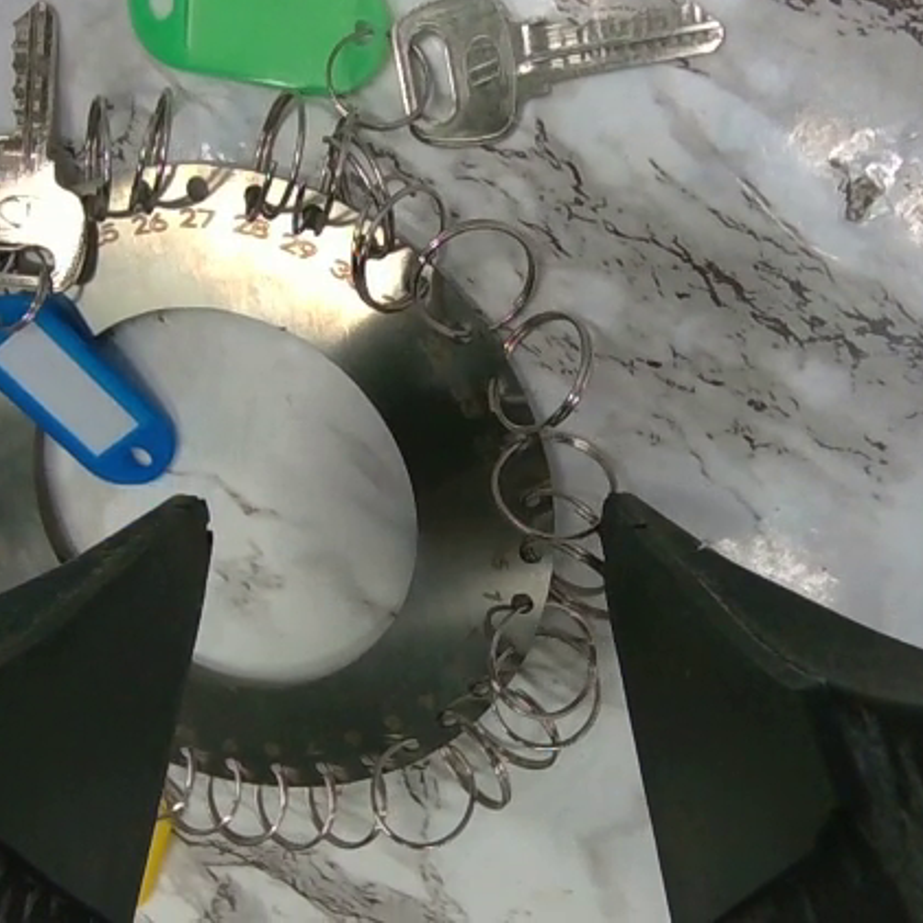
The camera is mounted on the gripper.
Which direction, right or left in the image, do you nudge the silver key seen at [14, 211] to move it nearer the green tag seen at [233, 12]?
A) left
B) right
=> B
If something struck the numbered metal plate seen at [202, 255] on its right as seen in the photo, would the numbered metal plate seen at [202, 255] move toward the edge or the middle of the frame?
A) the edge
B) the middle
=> A
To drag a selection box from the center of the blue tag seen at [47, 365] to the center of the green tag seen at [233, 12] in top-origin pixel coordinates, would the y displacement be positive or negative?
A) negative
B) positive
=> A
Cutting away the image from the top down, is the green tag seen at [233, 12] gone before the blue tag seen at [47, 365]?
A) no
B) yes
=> B
